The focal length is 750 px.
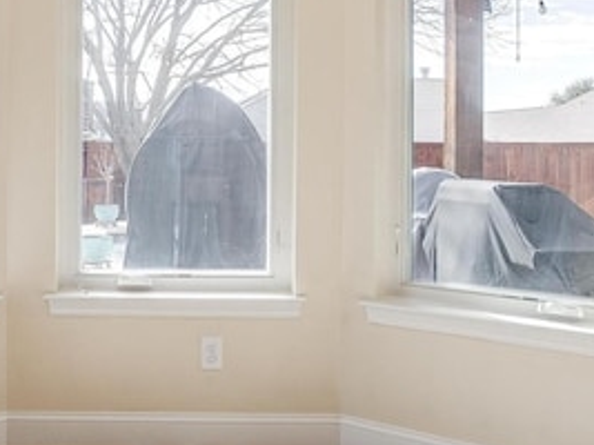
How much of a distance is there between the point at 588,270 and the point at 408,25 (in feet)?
3.56

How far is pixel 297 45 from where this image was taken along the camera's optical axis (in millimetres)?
2908

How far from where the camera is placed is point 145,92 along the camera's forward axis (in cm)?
291

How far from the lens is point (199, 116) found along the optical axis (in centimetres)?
295

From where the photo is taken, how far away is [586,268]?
2.78 m

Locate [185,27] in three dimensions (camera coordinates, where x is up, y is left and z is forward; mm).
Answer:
(781, 448, 2908)

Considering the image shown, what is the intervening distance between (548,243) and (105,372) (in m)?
1.70

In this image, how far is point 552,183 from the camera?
2.80 meters

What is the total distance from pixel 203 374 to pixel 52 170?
3.26 ft

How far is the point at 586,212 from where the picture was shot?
276 cm

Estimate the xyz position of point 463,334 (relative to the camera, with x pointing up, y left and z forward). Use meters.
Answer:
(-0.39, -0.57, 2.81)

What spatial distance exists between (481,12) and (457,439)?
5.11 feet

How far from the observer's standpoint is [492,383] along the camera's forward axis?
280 centimetres

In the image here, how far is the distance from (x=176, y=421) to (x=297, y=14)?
65.1 inches

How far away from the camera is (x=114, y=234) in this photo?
2949 mm

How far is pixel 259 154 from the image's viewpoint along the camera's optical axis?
3.00m

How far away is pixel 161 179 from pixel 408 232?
3.24ft

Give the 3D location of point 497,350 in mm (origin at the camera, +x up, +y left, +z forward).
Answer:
(-434, -675, 2780)
